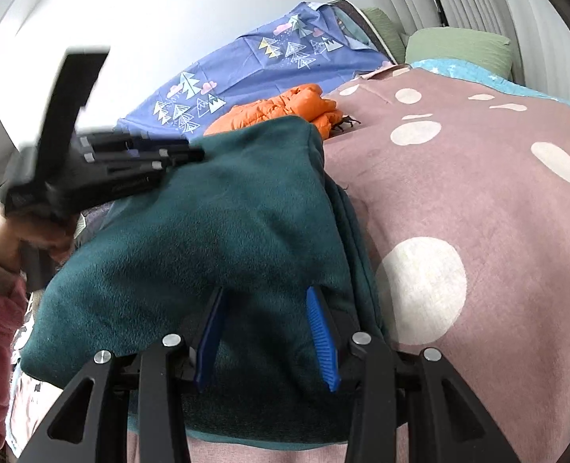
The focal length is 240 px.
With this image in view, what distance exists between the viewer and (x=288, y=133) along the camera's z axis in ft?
0.662

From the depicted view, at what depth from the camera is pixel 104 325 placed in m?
0.085

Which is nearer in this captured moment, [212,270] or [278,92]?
[212,270]

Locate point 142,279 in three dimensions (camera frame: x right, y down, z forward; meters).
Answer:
(-0.068, 0.023, 0.101)

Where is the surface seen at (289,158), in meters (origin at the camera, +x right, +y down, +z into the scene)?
(0.004, -0.053, 0.172)

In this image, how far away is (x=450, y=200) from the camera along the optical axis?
162 mm

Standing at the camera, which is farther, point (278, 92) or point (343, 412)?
point (278, 92)

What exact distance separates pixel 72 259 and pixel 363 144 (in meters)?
0.317

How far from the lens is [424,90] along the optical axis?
0.468m

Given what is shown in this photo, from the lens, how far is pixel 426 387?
0.172ft

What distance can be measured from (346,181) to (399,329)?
163 mm

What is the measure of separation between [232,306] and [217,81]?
1.165 m

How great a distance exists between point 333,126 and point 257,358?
40.7cm

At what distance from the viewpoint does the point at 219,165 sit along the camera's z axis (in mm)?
172

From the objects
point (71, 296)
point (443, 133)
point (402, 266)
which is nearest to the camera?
point (71, 296)

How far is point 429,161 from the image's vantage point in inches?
8.07

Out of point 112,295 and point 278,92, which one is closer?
point 112,295

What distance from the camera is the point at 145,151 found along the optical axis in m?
0.145

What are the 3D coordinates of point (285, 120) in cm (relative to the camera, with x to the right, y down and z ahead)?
(0.2, -10.5, 21.5)

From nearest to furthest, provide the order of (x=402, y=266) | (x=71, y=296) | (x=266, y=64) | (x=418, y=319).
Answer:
1. (x=71, y=296)
2. (x=418, y=319)
3. (x=402, y=266)
4. (x=266, y=64)

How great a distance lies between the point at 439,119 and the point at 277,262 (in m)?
0.302

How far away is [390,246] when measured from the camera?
0.168 m

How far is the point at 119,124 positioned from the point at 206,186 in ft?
4.457
